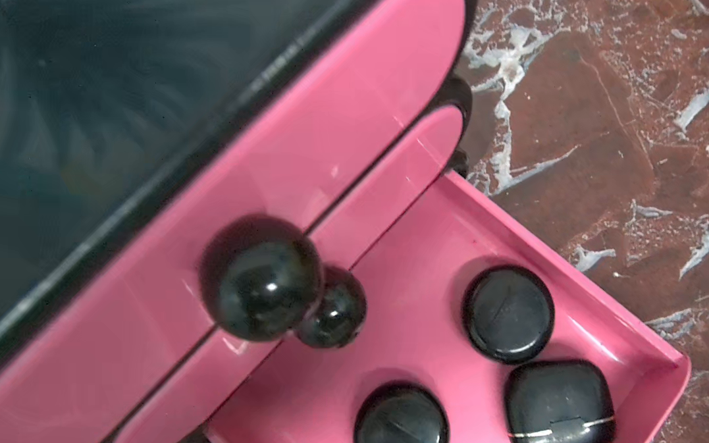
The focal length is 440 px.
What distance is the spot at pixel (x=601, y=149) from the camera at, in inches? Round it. 10 inches from the camera.
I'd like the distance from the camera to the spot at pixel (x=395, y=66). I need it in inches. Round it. Approximately 5 inches.
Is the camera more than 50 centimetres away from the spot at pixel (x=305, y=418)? No.
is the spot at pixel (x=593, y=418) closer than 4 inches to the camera No.
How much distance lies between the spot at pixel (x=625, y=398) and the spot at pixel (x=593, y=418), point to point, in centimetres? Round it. Roughly 3 centimetres.
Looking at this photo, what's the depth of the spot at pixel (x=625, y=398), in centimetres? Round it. About 21 centimetres.
